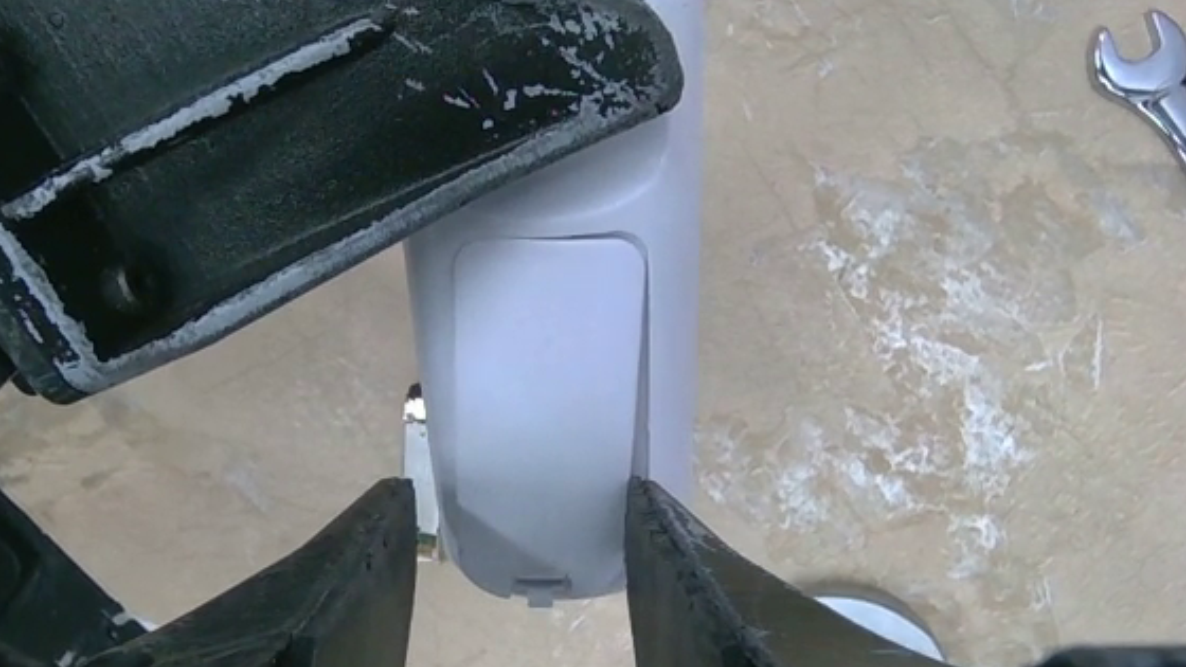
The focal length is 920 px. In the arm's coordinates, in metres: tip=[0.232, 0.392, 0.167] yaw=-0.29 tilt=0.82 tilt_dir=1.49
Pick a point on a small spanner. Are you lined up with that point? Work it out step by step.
Small spanner: at (1144, 83)
Going straight down, the gripper lands at: (517, 503)
Offset right in the image ≈ 0.146 m
Offset up in the image ≈ 0.097 m
Image right, in the arm's axes = (cos(yaw), sin(yaw)) = (cos(-0.29), sin(-0.29)) = (0.958, -0.286)
Image up, in the arm's axes = (-sin(yaw), cos(yaw)) = (0.286, 0.958)
Move = offset right * image right + offset up * image up = 0.146 * (0.958, -0.286) + 0.097 * (0.286, 0.958) = (0.168, 0.051) m
Target = tip + move = (0.232, 0.392) + (0.168, 0.051) = (0.400, 0.443) m
Length of the move = sqrt(0.168^2 + 0.051^2) = 0.176 m
Lined up (within 0.02 m)? 0.176 >= 0.02, so no
